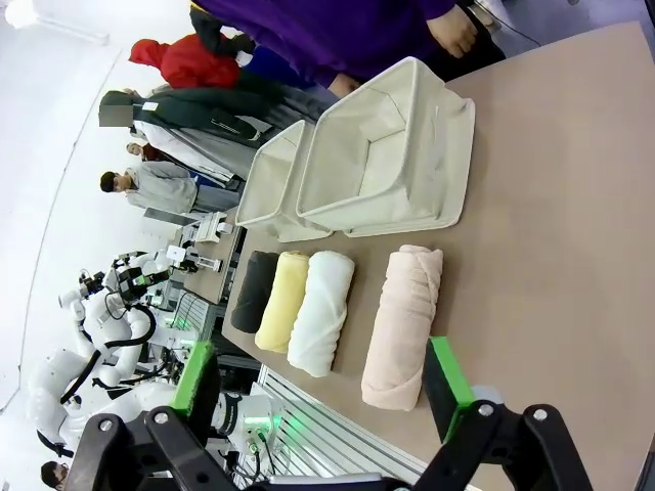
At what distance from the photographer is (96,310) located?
3.201 feet

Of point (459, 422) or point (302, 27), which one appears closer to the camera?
point (459, 422)

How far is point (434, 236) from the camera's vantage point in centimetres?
53.2

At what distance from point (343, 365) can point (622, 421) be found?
45.3 cm

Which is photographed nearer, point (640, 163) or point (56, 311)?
point (640, 163)

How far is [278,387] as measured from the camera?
1059 mm

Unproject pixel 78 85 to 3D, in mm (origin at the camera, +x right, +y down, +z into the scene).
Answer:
(-3608, -2417, 4172)

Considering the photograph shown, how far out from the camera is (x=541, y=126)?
0.413m

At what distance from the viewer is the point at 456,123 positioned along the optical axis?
528mm

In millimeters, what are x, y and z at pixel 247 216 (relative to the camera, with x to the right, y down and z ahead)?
(-206, -92, 939)

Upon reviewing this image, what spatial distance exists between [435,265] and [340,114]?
36.7cm

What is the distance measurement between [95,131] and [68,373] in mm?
4937

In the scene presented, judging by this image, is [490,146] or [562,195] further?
[490,146]

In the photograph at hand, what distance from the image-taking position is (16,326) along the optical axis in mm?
3725

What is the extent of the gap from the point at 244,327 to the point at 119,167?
492.1 centimetres

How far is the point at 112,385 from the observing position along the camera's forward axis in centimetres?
158.3

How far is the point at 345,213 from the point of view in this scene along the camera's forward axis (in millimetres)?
576

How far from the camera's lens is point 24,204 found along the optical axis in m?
3.825

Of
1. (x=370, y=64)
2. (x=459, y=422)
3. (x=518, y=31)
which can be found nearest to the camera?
(x=459, y=422)

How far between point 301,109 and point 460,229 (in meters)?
1.969

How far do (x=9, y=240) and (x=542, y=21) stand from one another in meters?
5.855

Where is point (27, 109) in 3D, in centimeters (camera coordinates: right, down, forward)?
(-419.8, -199.1, 371.9)

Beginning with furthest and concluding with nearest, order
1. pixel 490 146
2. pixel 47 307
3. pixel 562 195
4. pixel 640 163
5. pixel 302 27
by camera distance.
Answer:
pixel 47 307
pixel 302 27
pixel 490 146
pixel 562 195
pixel 640 163
